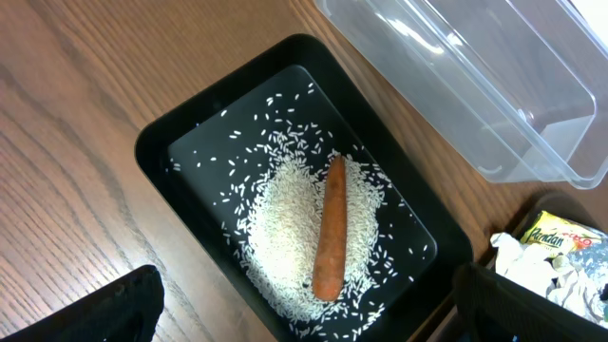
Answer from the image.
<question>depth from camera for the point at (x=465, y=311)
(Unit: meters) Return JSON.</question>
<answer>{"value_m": 0.084}</answer>
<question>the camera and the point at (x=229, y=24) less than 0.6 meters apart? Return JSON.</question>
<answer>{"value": true}</answer>
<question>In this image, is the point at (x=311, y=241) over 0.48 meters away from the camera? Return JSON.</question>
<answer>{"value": false}</answer>
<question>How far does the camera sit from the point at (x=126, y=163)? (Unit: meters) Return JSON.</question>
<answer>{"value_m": 0.264}</answer>
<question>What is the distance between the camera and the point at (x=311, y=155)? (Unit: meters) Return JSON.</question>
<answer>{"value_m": 0.299}</answer>
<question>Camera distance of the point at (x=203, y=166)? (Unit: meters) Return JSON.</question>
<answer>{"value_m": 0.276}</answer>
